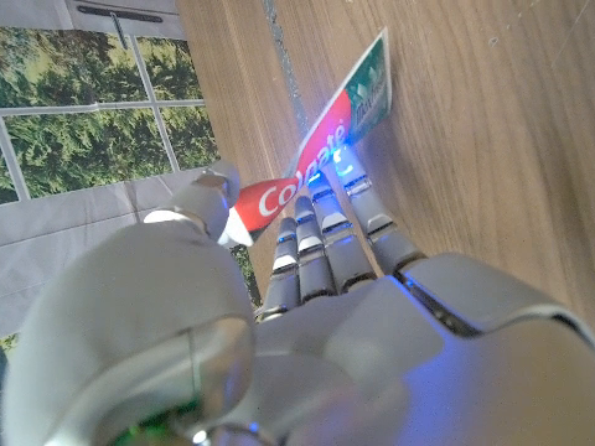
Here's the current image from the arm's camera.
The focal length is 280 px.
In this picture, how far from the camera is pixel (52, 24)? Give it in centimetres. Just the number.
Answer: 44.4
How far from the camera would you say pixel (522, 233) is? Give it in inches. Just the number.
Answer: 6.9
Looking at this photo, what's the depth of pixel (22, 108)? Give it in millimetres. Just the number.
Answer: 406
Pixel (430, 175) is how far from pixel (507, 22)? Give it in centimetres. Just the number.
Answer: 9.4
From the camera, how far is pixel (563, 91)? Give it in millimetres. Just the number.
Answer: 147
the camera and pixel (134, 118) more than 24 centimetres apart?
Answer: yes
